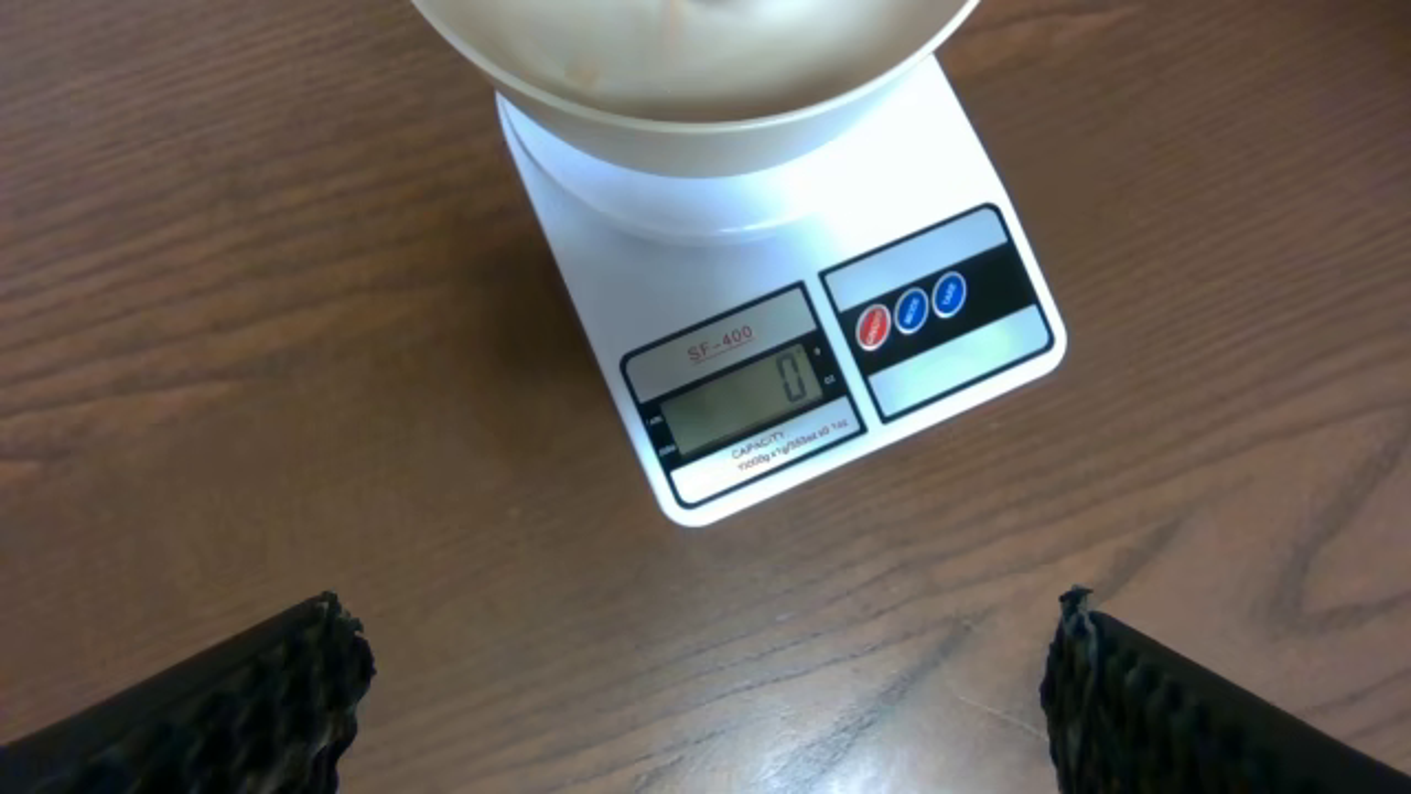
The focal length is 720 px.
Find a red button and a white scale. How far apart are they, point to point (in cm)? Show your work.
Red button: at (874, 323), depth ~ 24.1 cm
White scale: at (816, 301), depth ~ 24.0 cm
Offset across the image ~ 2.1 cm
Depth offset = 24.1 - 24.0 = 0.1 cm
Distance = sqrt(offset across the image**2 + depth offset**2) = sqrt(2.1**2 + 0.1**2) = 2.1 cm
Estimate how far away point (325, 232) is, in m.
0.263
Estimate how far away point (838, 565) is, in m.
0.247
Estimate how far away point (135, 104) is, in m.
0.271
